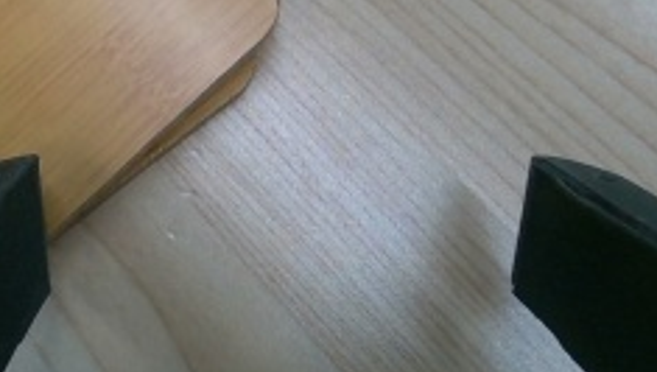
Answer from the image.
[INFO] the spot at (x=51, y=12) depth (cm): 10.4
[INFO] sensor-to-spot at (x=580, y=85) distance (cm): 12.6
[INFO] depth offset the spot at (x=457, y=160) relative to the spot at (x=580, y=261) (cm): 3.6
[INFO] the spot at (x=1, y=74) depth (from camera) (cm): 10.0
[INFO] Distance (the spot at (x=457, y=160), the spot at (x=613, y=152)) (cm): 3.0
